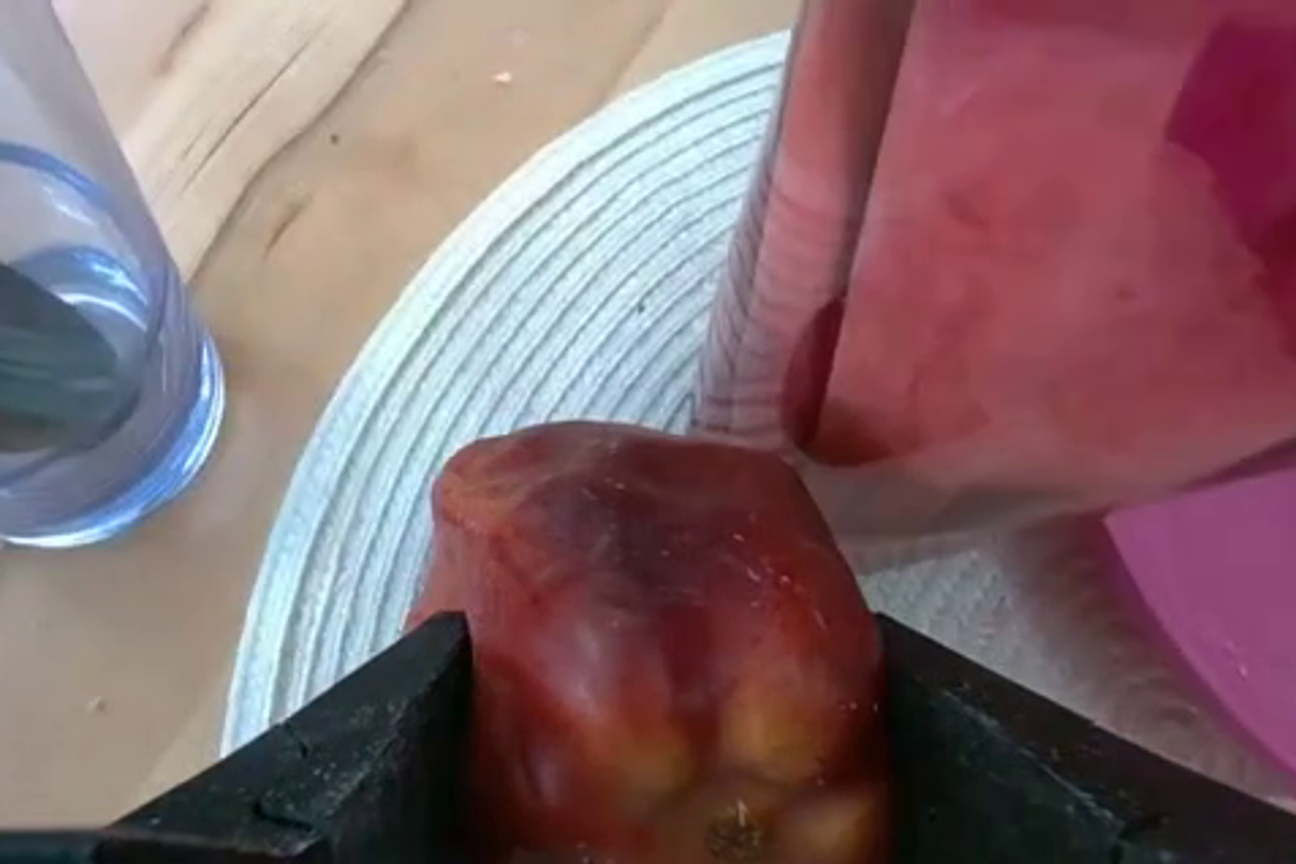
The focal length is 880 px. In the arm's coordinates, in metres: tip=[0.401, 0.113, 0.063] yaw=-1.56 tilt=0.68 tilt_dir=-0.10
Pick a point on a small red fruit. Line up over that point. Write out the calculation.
Small red fruit: pixel (672, 830)
Where the gripper would land: (662, 650)
Gap right in the image ~ -0.004 m
Gap up in the image ~ -0.021 m
Image right, in the arm's axes = (cos(yaw), sin(yaw)) = (cos(-1.56), sin(-1.56)) = (0.011, -1.000)
Image up, in the arm's axes = (-sin(yaw), cos(yaw)) = (1.000, 0.011)
Move = gap right * image right + gap up * image up = -0.004 * (0.011, -1.000) + (-0.021) * (1.000, 0.011) = (-0.021, 0.004) m
New position = tip + move = (0.401, 0.113) + (-0.021, 0.004) = (0.380, 0.117) m
Distance to move = sqrt((-0.021)**2 + 0.004**2) = 0.021 m
Lined up to begin with (within 0.02 m)? 0.021 >= 0.02, so no
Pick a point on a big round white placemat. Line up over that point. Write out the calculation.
Big round white placemat: pixel (547, 321)
Where the gripper would land: (662, 650)
Gap right in the image ~ -0.012 m
Gap up in the image ~ 0.080 m
Image right, in the arm's axes = (cos(yaw), sin(yaw)) = (cos(-1.56), sin(-1.56)) = (0.011, -1.000)
Image up, in the arm's axes = (-sin(yaw), cos(yaw)) = (1.000, 0.011)
Move = gap right * image right + gap up * image up = -0.012 * (0.011, -1.000) + 0.080 * (1.000, 0.011) = (0.080, 0.013) m
New position = tip + move = (0.401, 0.113) + (0.080, 0.013) = (0.481, 0.126) m
Distance to move = sqrt(0.080**2 + 0.013**2) = 0.081 m
Lined up to begin with (within 0.02 m)? 0.081 >= 0.02, so no
